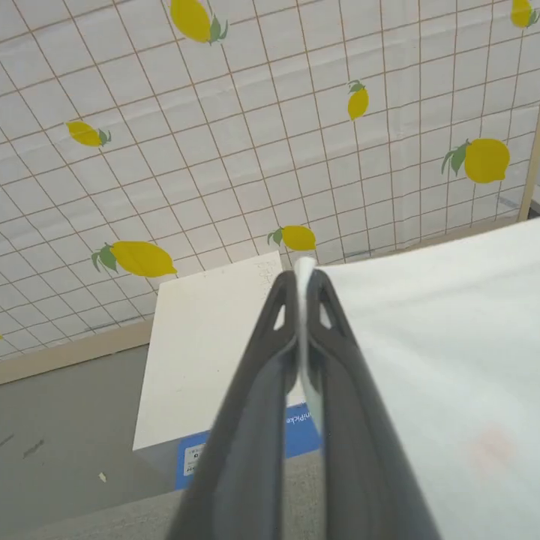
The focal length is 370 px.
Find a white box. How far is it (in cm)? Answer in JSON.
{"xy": [214, 352], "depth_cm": 52.4}
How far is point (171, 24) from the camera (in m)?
0.427
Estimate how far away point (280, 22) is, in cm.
44.4
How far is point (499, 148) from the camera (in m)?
0.600
